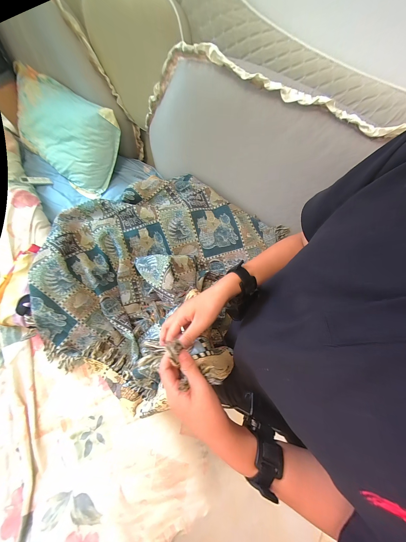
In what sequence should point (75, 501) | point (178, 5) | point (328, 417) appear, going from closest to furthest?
point (328, 417) < point (75, 501) < point (178, 5)

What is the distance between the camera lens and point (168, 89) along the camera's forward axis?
2.133ft

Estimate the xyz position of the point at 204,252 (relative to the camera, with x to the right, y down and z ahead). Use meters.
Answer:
(0.007, -0.073, 0.775)

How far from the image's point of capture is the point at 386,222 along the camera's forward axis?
0.162 m

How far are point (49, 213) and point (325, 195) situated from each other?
1.121 metres

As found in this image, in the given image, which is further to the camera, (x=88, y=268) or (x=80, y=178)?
(x=80, y=178)

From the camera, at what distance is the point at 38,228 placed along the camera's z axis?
79.8 cm

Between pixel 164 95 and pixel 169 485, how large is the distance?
1.195 m

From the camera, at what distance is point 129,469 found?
1.792 feet

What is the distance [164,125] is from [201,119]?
0.569 ft

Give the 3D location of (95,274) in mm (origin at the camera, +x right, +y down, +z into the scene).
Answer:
(-403, 13, 742)

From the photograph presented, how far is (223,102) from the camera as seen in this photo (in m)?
0.606

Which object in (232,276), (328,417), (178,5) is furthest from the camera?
(178,5)

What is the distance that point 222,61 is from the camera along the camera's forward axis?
504 mm

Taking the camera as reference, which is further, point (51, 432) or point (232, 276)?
point (51, 432)

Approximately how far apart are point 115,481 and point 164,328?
540 millimetres

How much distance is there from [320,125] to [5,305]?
107.4 centimetres

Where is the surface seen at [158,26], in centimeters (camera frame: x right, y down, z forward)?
(-14.0, -77.8, 63.0)

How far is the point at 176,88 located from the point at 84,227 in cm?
58.7

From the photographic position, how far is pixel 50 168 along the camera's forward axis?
1026 millimetres

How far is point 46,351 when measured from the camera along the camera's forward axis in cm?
65.7

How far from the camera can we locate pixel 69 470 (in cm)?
55.3
